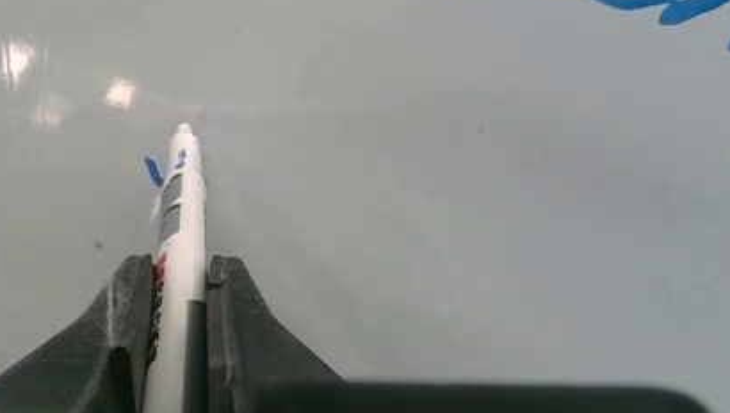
Please estimate how far the surface at (586, 70) lies from the surface at (376, 155).
Approx. 2.0 in.
How far is the surface at (308, 57) from me, looking through this camera?
Approx. 7.6 in.
Could you figure out which of the surface at (586, 70) and the surface at (36, 376) is farther away?
The surface at (586, 70).
Estimate depth: the surface at (677, 79).
Approx. 7.0 in.
What's the range from the camera to the surface at (376, 155)?
Approx. 7.8 in.
What distance is the surface at (702, 376) from the camera at?
Approx. 7.9 in.
How far does the camera sit from the surface at (549, 299)?
Approx. 8.0 in.
